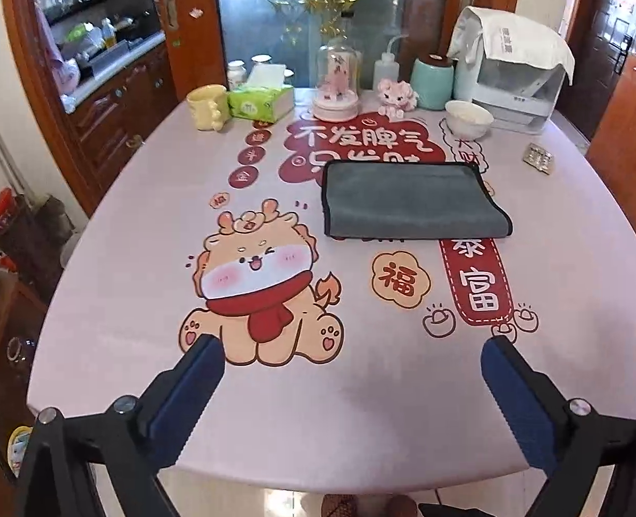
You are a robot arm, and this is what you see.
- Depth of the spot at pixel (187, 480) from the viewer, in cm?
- The camera is 82.0 cm from the spot at pixel (187, 480).
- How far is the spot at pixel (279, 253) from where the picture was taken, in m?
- It's 0.450 m away.
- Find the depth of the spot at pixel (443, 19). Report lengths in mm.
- Its depth is about 614 mm.
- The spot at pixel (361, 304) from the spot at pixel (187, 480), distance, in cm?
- 96.2 cm or so.
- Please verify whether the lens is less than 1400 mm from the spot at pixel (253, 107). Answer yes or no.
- Yes
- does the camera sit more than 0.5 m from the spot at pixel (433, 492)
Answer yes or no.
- Yes
